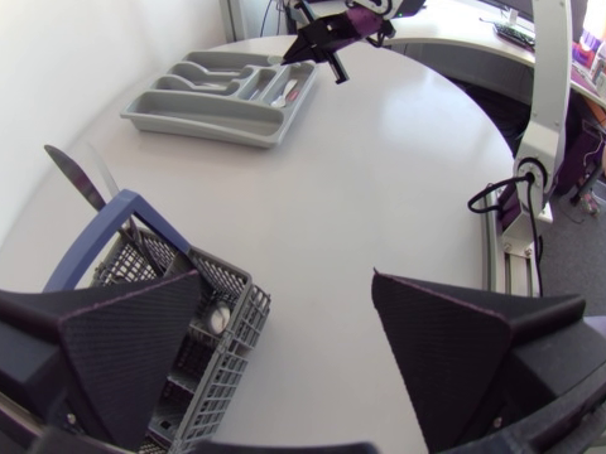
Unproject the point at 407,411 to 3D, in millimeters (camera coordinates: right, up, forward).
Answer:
(119, -209, 258)

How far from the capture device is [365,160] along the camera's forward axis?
1.471 ft

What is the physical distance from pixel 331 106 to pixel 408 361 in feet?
1.73

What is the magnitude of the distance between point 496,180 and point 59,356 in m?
0.56

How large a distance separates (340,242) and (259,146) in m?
0.22

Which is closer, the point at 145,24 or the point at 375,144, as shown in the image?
the point at 375,144

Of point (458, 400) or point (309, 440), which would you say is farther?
point (309, 440)

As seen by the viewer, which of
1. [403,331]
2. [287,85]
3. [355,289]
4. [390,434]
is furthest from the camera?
[287,85]

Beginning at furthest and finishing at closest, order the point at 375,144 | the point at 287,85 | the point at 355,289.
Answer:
1. the point at 287,85
2. the point at 375,144
3. the point at 355,289

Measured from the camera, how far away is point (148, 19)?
2.002ft

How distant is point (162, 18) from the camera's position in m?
0.66

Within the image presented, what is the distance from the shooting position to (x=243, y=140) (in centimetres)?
44.7

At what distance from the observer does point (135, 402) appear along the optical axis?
5.7cm

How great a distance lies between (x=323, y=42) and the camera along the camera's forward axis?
1.174 ft

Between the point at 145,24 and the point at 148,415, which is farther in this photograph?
the point at 145,24

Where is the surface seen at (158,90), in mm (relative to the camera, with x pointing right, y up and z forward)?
(-305, 288, 502)

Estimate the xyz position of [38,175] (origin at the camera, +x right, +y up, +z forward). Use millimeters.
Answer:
(-622, 107, 452)

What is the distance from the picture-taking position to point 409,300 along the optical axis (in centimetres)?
7.9

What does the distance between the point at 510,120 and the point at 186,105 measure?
7.202 feet

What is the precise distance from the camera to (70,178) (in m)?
0.18

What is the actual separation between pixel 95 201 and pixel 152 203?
22.2 cm

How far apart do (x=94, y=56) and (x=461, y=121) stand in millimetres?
902

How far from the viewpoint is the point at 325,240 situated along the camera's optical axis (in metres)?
0.38
